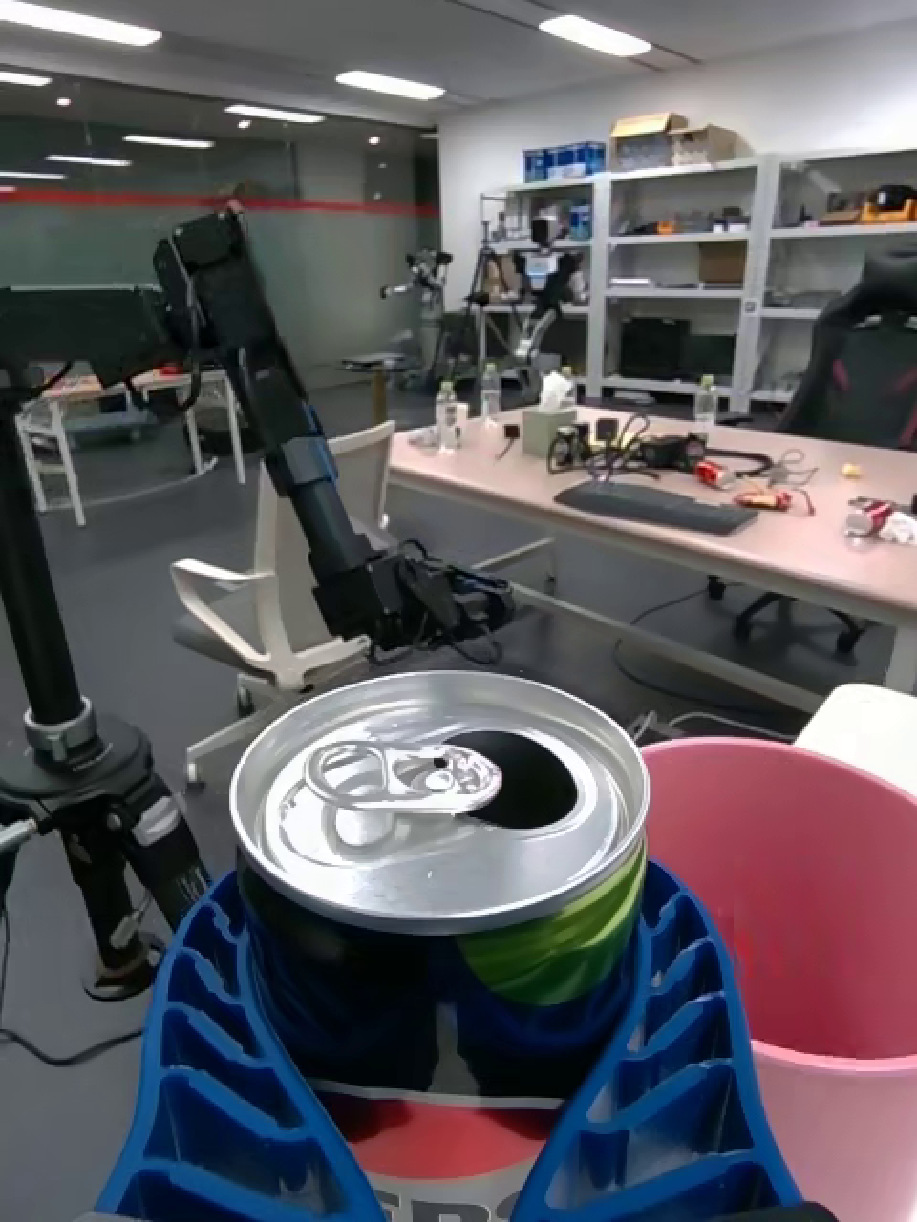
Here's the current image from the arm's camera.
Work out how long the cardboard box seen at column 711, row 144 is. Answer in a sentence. It's 52.9 cm long.
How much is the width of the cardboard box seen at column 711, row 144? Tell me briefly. About 28.2 cm.
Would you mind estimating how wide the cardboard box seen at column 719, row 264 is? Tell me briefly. Roughly 37.3 cm.
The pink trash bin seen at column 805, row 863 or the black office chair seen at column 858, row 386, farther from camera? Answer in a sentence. The black office chair, it's more distant.
